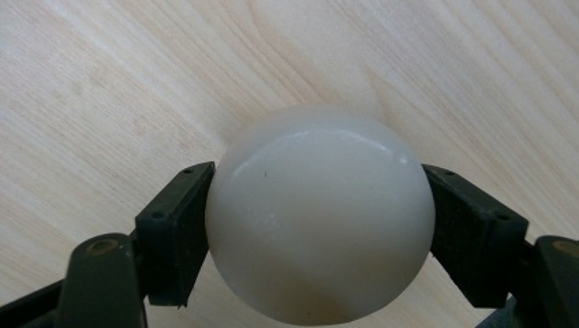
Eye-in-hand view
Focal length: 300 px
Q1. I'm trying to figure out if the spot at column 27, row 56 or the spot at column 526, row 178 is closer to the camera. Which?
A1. spot at column 27, row 56

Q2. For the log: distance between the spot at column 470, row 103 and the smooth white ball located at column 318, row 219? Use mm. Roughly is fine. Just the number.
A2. 103

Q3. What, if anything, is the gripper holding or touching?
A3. The gripper is holding a smooth, round, whitish object between its fingers.

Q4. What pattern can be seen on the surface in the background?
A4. Pale wood grain

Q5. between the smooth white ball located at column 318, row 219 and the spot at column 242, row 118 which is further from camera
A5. spot at column 242, row 118

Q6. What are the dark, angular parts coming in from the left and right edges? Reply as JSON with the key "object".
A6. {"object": "gripper fingers"}

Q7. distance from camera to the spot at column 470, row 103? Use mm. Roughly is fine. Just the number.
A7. 134

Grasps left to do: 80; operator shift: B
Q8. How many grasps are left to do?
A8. 80 grasps

